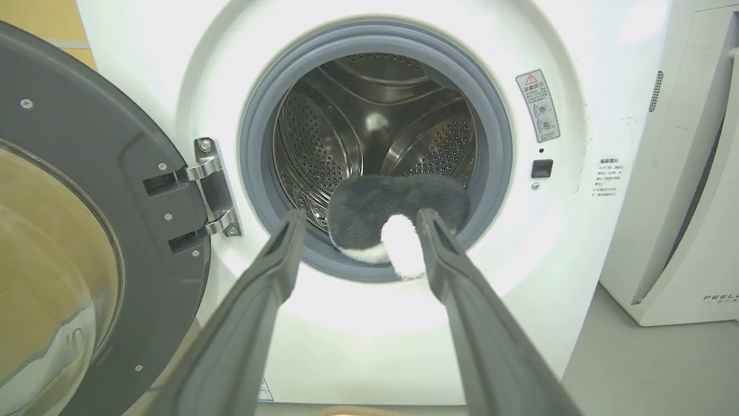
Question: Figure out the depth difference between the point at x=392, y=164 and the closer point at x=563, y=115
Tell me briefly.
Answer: About 12.7 centimetres.

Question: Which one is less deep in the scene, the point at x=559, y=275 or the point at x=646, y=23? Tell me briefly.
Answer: The point at x=646, y=23.

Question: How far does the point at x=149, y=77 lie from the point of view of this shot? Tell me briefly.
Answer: Looks like 30.9 centimetres.

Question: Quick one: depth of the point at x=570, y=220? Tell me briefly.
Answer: Somewhere near 34.1 centimetres.

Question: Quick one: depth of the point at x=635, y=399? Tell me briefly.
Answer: 50.9 centimetres or so.

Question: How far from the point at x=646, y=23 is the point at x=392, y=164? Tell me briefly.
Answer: ~31.8 centimetres

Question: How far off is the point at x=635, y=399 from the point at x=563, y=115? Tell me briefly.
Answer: ~60.4 centimetres

